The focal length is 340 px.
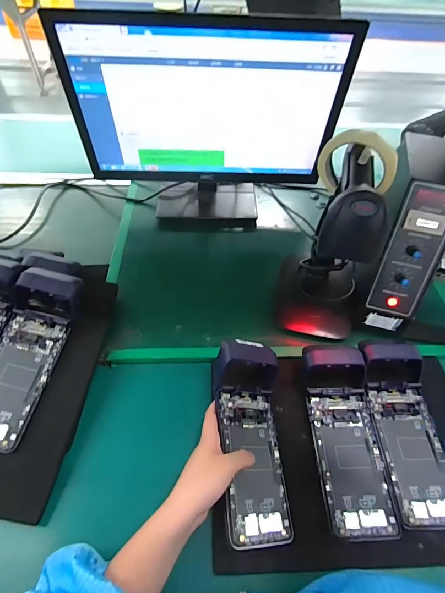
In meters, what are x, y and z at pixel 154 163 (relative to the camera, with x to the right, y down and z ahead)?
(-0.130, -0.254, 0.646)

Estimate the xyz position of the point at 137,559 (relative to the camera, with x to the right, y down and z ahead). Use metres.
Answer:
(-0.079, 0.245, 0.316)

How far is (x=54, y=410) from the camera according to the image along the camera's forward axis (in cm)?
41.9

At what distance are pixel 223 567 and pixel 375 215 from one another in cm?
40.6

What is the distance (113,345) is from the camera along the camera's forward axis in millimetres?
502

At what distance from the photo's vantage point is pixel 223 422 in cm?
40.4

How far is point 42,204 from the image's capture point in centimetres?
73.8

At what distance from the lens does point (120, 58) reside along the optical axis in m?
0.504

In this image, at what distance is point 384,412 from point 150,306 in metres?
0.375

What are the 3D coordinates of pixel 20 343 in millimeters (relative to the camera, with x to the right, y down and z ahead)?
(-266, 62, 445)

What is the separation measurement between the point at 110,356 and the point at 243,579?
313mm

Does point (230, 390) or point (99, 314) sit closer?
point (230, 390)

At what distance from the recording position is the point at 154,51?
1.656ft

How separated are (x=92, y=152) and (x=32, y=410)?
459mm

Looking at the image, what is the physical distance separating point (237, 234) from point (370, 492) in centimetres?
48.6

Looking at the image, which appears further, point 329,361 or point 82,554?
point 329,361

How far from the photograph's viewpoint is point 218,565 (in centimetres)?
35.8

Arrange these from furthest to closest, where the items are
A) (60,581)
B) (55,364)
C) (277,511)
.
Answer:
(55,364) → (277,511) → (60,581)

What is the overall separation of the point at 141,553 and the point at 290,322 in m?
0.351

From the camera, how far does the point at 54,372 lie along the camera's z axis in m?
0.436

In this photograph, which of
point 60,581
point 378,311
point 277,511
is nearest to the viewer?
point 60,581

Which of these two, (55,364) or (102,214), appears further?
(102,214)

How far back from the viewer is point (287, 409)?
0.463 m
